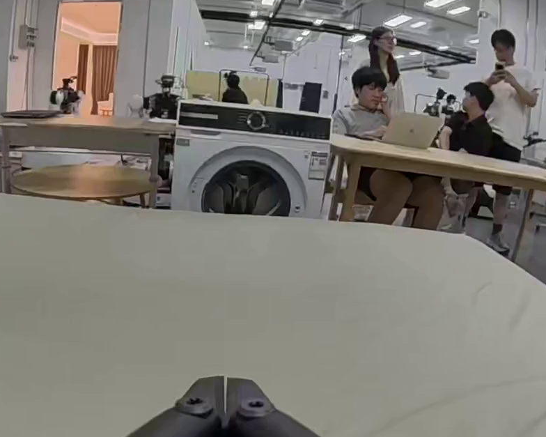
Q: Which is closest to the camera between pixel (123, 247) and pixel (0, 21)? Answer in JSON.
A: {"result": "pixel (123, 247)"}
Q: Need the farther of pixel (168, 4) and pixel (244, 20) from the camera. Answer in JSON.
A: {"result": "pixel (244, 20)"}
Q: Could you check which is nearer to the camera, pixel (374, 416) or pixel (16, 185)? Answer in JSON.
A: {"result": "pixel (374, 416)"}
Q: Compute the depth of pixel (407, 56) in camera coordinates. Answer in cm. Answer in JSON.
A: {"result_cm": 805}
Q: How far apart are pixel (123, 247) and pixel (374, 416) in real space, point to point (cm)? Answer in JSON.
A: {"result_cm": 54}
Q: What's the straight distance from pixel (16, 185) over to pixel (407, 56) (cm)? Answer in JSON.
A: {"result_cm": 845}
